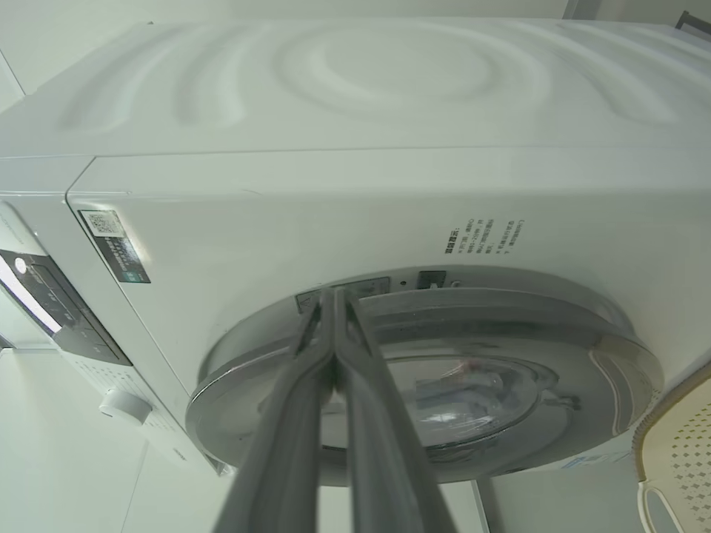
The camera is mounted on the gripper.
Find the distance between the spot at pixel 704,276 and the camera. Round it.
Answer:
roughly 0.25 m
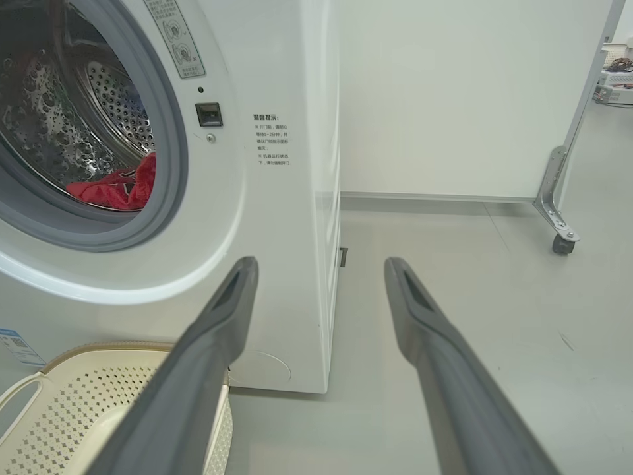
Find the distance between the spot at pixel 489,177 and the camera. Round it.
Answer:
roughly 0.90 m
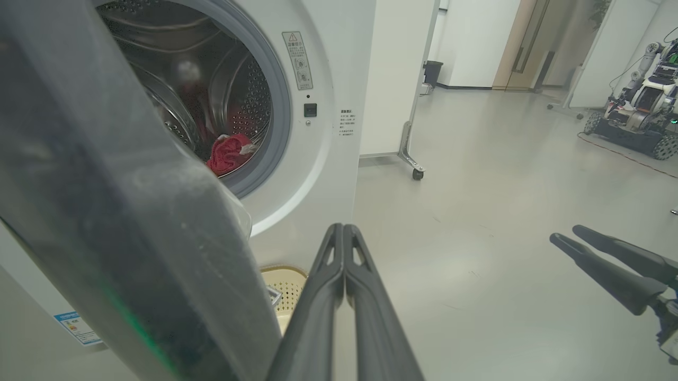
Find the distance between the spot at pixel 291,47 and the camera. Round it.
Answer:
roughly 0.36 m
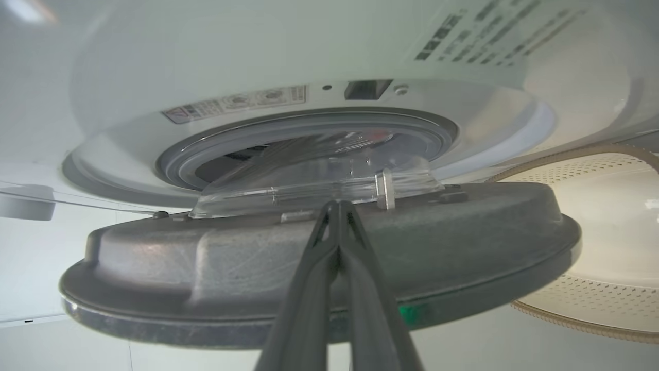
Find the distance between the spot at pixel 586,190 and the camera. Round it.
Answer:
roughly 0.34 m
